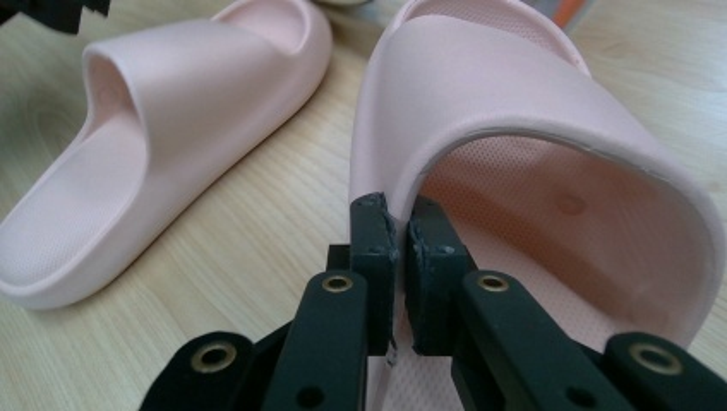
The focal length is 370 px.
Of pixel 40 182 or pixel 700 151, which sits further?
pixel 40 182

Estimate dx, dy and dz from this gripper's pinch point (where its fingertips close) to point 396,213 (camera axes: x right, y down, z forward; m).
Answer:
(0.000, -0.005, -0.020)

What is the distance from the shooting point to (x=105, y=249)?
0.212 m

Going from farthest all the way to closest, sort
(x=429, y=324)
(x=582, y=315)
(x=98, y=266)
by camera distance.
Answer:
(x=98, y=266) > (x=582, y=315) > (x=429, y=324)

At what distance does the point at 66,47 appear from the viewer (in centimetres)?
35.1

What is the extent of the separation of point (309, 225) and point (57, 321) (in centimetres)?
16.5

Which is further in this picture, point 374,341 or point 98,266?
point 98,266

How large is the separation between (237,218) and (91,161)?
10.1 cm

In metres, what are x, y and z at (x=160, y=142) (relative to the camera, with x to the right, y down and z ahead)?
(-0.107, -0.033, 0.196)

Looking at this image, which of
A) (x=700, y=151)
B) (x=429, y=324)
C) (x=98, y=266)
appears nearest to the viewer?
(x=429, y=324)

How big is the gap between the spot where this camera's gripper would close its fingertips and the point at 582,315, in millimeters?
74

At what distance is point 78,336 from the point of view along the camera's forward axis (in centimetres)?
21.7

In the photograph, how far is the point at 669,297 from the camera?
103 millimetres

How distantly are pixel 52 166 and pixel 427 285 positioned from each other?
0.269 m

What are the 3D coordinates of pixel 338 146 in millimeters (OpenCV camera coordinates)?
(-15, -37, 237)

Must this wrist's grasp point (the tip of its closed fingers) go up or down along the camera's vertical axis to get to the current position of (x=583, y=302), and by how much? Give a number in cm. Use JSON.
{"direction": "down", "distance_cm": 2.8}

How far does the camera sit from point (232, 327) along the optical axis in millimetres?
200

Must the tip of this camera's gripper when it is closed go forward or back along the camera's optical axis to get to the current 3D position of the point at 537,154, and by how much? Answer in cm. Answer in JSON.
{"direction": "forward", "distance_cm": 4.4}

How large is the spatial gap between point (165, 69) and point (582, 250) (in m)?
0.205

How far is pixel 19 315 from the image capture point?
0.232m

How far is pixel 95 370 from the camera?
20.6cm

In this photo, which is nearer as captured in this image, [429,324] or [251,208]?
[429,324]

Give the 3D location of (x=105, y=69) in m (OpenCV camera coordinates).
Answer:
(-0.150, -0.079, 0.216)

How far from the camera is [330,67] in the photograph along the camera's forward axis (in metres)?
0.269

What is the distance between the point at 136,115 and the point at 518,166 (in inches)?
9.33

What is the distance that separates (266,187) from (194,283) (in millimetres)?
70

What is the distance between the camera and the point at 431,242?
0.259 feet
